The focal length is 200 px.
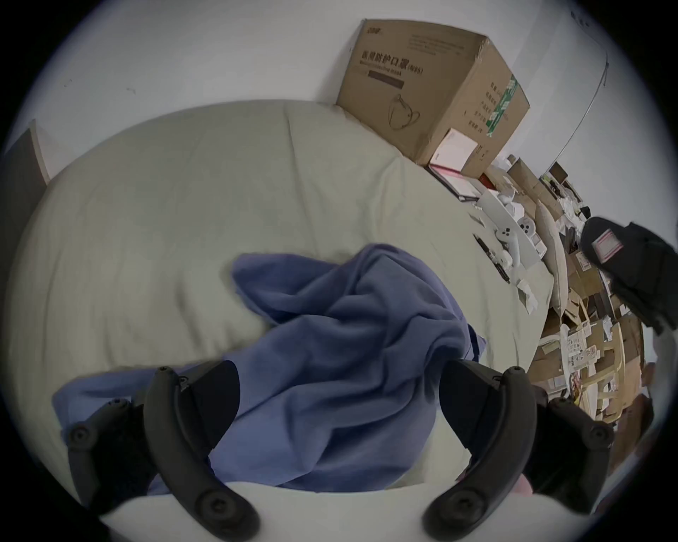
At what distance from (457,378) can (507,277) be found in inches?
17.46

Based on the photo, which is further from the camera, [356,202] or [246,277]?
[356,202]

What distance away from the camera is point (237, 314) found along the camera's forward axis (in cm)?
18.2

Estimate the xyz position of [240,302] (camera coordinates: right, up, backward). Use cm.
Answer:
(-10.0, -3.2, -18.7)

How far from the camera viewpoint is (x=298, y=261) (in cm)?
19.6

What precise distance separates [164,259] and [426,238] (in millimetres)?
398

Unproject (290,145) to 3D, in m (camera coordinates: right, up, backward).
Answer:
(-0.109, 0.284, -0.385)

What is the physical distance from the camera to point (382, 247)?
6.71 inches

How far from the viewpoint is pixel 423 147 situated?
0.502m

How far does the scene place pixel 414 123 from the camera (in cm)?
49.1

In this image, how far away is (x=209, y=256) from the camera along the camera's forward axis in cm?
20.4

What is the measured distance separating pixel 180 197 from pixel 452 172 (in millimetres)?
788

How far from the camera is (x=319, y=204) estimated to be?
0.296m

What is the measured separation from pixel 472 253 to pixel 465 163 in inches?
20.13

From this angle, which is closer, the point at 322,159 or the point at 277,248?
the point at 277,248

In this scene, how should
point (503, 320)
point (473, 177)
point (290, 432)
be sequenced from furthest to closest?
point (473, 177) > point (503, 320) > point (290, 432)

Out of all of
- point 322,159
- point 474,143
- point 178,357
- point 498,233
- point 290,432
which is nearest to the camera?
point 290,432

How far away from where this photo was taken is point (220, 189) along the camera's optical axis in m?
0.262

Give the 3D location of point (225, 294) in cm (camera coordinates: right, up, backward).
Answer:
(-11.9, -2.4, -18.9)

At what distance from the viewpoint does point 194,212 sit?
228 mm

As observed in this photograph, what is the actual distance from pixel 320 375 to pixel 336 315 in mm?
48

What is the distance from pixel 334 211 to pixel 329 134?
33.5 centimetres

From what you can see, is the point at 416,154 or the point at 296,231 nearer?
the point at 296,231
